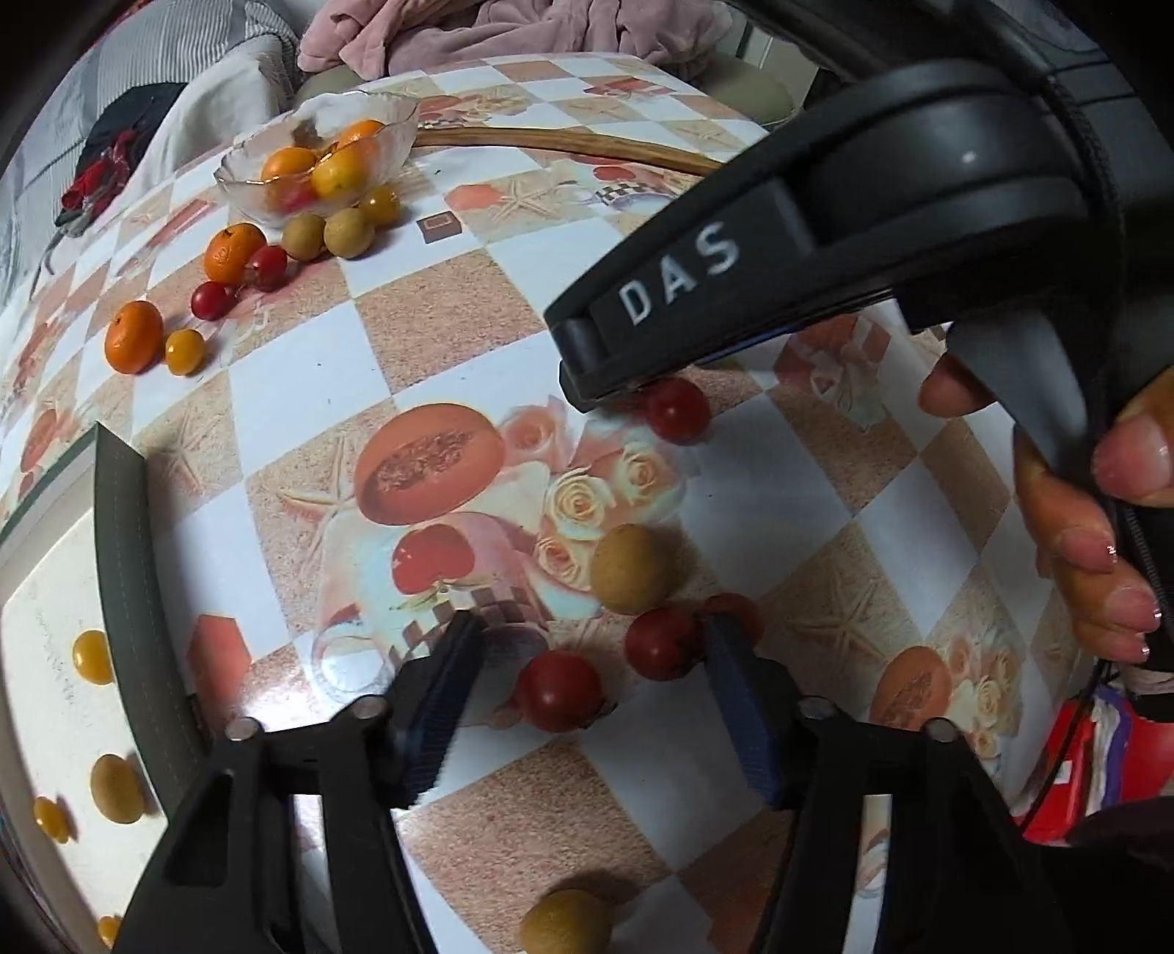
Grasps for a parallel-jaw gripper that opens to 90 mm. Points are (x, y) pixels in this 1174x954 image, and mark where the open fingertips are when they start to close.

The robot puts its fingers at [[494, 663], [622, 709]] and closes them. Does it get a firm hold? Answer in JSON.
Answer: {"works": true}

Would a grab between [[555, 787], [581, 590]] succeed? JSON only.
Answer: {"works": true}

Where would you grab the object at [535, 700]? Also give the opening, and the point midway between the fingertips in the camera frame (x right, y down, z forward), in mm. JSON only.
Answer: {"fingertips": [[504, 746], [606, 630]], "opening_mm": 45, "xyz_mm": [-10, 53, 120]}

